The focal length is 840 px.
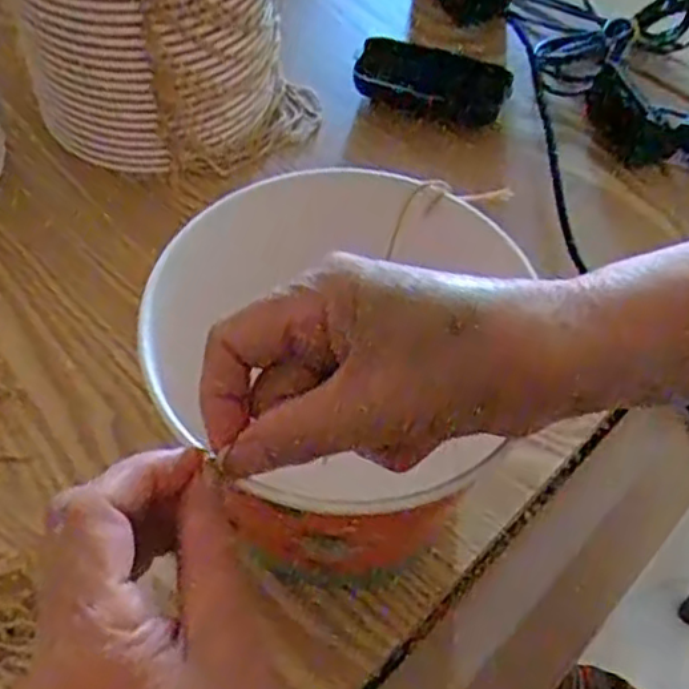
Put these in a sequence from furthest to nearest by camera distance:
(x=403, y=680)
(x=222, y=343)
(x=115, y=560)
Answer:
1. (x=403, y=680)
2. (x=222, y=343)
3. (x=115, y=560)

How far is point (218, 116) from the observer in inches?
21.01

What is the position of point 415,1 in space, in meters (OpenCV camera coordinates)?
(0.059, -0.286, 0.698)

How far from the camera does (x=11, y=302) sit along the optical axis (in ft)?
1.65

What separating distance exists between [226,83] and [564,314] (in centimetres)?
33.3

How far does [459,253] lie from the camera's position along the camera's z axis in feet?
1.33

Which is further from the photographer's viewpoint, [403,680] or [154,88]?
[154,88]

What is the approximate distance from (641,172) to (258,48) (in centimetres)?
27.2

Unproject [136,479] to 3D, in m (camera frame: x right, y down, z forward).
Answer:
(-0.067, 0.043, 0.267)

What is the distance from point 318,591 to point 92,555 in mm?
178

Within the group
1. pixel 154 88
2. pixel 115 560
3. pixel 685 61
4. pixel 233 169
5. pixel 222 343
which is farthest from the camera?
pixel 685 61

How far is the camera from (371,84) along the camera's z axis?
609 millimetres

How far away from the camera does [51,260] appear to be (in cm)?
52.2

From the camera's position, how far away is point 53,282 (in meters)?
0.51

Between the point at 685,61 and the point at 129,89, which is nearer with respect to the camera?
the point at 129,89

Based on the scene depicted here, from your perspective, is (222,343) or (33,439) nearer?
(222,343)

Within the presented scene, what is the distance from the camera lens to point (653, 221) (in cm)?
58.8

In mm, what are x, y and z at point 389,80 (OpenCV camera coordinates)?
(32, -192, 608)

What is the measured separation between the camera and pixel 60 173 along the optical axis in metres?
0.56

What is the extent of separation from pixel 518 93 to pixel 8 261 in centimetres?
36.6

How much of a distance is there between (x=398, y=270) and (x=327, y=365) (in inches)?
1.54

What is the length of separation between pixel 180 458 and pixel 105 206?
311 mm

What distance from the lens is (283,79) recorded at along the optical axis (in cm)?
61.2
